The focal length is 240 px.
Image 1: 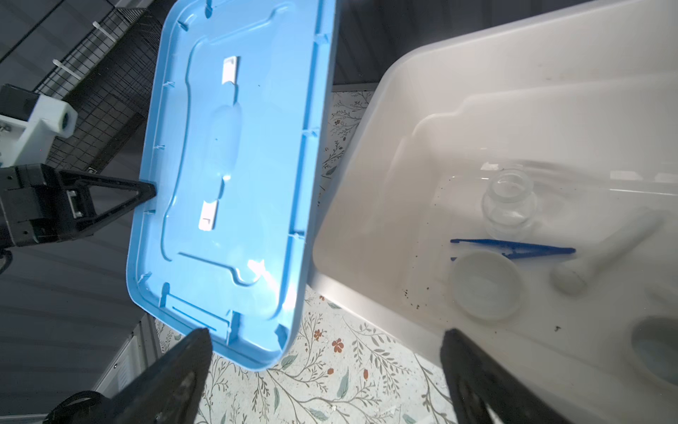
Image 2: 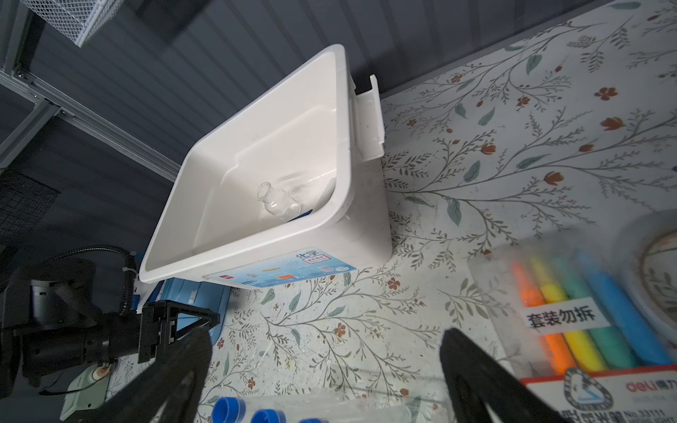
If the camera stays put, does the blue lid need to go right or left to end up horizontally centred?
right
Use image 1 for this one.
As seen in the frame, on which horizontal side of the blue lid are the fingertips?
right
